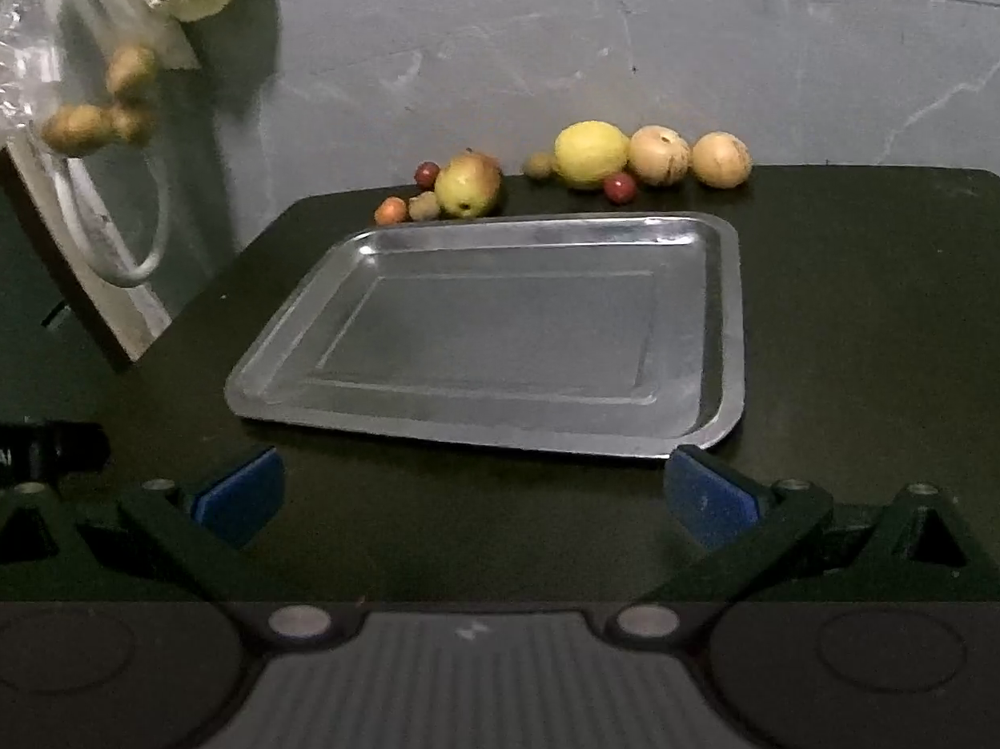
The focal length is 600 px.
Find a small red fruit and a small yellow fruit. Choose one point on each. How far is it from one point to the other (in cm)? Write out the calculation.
Small red fruit: pixel (622, 189), depth ≈ 41.9 cm
Small yellow fruit: pixel (591, 149), depth ≈ 42.5 cm
Gap in the image plane ≈ 3.8 cm
Depth gap = 42.5 − 41.9 = 0.6 cm
Distance = √(gap in the image plane² + depth gap²) = √(3.8² + 0.6²) = 3.8 cm
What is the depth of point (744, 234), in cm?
36.2
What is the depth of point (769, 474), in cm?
22.2
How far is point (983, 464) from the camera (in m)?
0.183
